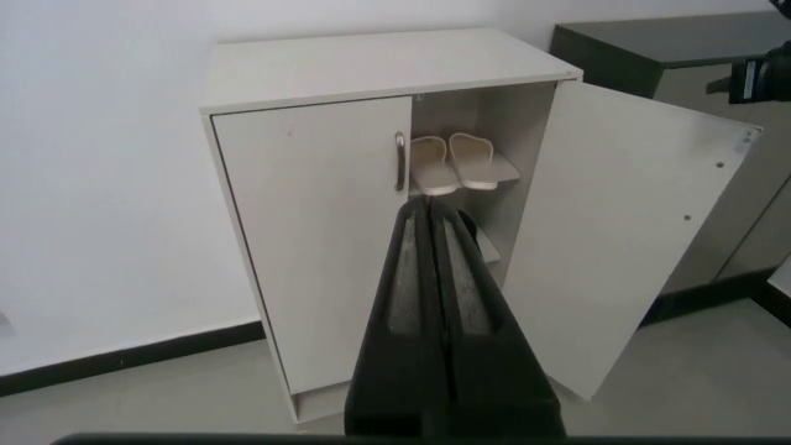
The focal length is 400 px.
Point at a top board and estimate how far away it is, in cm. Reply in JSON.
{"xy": [303, 72], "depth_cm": 51.2}
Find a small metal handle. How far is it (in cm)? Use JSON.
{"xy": [399, 135], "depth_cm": 51.8}
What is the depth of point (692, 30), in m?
0.756
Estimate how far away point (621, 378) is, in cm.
104.1
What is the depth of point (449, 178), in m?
0.677
